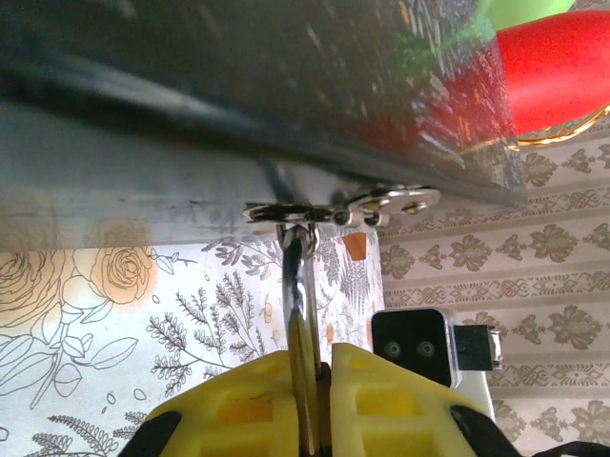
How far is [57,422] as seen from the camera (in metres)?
0.111

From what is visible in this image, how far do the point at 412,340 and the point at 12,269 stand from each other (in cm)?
17.0

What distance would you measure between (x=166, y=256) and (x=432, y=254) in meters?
0.617

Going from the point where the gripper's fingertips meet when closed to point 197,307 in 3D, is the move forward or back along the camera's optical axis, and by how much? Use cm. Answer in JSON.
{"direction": "forward", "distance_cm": 8.7}

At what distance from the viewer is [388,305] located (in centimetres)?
70.5

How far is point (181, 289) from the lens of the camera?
0.171 m

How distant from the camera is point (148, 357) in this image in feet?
0.483

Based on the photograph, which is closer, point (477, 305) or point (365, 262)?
point (365, 262)

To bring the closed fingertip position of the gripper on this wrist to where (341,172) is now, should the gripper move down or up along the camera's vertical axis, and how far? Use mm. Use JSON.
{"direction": "up", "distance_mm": 42}

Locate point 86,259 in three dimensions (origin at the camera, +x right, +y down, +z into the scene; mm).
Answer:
(-77, 10, 127)

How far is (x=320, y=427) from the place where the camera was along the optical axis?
7.0cm

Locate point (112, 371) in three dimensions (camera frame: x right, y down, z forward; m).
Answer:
(-0.070, 0.051, 0.131)

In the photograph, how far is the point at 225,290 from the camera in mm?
205

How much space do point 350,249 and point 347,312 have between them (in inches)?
3.18

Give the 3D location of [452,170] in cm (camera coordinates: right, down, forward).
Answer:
(3.2, -1.3, 8.2)

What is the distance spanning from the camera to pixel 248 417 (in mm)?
72

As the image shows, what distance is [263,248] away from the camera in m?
0.254

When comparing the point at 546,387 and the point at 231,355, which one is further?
the point at 546,387

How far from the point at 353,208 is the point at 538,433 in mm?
682

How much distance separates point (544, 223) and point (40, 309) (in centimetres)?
73.4

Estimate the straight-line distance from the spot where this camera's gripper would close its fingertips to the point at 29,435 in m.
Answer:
0.084

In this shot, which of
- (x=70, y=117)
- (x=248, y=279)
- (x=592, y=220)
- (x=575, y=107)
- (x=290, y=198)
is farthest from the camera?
(x=592, y=220)

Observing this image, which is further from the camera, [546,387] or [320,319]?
[546,387]

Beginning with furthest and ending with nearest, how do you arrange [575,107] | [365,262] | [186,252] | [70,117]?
[365,262]
[575,107]
[186,252]
[70,117]

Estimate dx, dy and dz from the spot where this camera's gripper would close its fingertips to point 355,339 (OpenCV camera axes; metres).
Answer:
(0.055, 0.097, 0.348)

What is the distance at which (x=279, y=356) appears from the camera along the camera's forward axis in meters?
0.084

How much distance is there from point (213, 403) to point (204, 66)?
57 millimetres
